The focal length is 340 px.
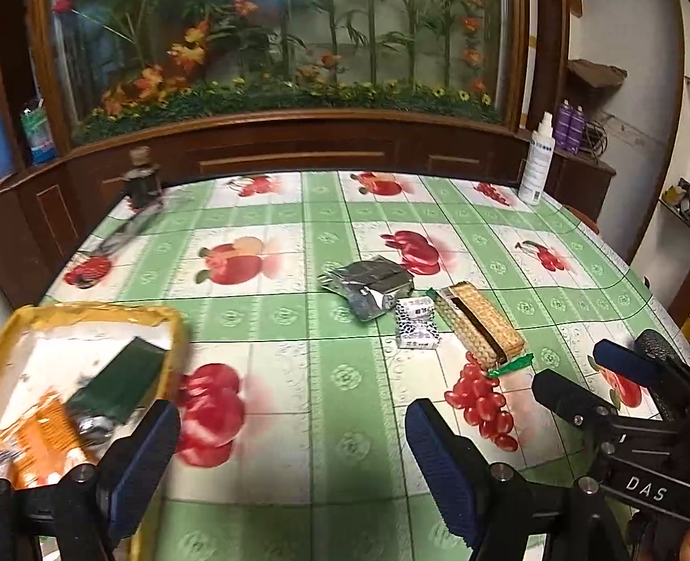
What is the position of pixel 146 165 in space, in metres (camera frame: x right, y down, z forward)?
(-0.303, -0.191, 0.445)

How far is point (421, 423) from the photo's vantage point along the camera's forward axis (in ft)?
0.331

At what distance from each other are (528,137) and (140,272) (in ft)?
4.900

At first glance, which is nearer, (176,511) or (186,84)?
(176,511)

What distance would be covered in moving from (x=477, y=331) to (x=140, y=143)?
3.989 feet

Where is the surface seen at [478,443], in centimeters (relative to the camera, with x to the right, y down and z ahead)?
(10.0, 11.2, 20.8)

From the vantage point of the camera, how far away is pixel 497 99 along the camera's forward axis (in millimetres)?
1158

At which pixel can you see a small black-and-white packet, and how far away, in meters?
[415,323], 0.274 meters

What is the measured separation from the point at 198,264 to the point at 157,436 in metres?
0.294

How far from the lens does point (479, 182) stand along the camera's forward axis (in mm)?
589

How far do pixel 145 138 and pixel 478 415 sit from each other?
4.060 ft

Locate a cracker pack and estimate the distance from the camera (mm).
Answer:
(478, 323), 274 mm

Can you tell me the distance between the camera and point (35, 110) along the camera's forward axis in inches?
29.58

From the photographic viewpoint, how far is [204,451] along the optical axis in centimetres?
18.9

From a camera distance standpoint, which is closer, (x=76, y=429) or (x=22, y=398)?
(x=76, y=429)

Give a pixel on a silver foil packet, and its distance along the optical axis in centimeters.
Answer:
(366, 282), 29.2 centimeters

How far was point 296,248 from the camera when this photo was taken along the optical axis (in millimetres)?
378

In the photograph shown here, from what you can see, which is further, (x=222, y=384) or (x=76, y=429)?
(x=222, y=384)

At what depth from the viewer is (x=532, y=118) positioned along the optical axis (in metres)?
1.287

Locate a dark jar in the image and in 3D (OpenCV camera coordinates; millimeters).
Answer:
(142, 178), at (-302, -165, 433)

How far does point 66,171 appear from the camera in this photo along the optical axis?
935 mm

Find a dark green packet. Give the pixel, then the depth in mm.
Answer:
(117, 383), 190 mm
